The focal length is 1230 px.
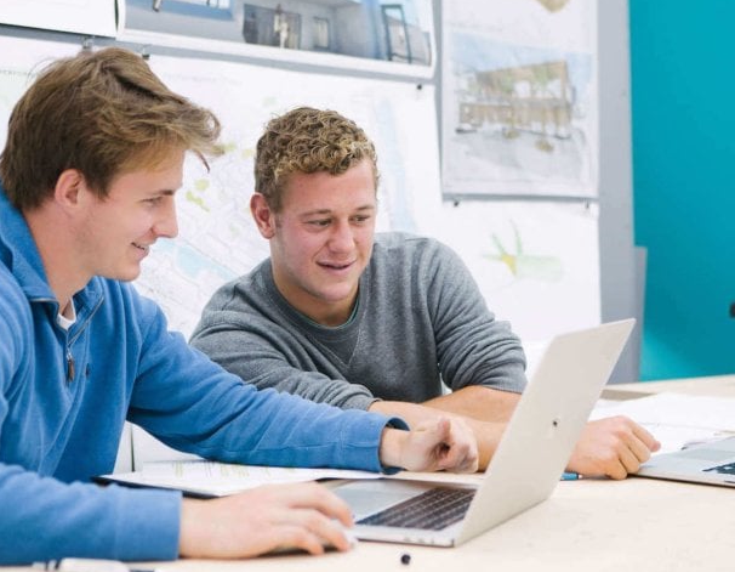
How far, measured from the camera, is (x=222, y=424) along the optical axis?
4.85 ft

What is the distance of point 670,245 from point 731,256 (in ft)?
0.62

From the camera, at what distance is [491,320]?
2.00 metres

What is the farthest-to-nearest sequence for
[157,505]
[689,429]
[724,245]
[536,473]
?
1. [724,245]
2. [689,429]
3. [536,473]
4. [157,505]

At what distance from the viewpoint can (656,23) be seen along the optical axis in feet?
12.0

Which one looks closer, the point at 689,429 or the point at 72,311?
the point at 72,311

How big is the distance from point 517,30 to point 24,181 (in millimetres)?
1841

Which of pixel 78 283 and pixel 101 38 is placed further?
pixel 101 38

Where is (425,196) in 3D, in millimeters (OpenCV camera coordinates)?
(121, -189, 2580)

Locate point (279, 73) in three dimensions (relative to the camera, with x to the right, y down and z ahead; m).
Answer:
(-0.16, -0.39, 2.28)

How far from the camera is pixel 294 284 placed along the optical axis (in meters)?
1.84

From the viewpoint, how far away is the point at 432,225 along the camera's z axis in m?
2.59

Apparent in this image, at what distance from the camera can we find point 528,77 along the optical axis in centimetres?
290

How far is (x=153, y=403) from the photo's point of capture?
1497mm

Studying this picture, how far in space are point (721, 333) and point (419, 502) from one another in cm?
263

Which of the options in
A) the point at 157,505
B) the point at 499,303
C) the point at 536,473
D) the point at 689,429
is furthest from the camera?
the point at 499,303

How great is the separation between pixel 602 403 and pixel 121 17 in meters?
1.05

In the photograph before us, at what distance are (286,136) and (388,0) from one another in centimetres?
81

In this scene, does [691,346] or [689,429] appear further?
[691,346]

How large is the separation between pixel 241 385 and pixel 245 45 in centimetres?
90

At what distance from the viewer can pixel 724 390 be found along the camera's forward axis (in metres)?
2.40

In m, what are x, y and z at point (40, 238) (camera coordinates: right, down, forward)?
(-0.33, -0.05, 1.26)

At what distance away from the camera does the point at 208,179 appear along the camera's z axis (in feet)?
7.04
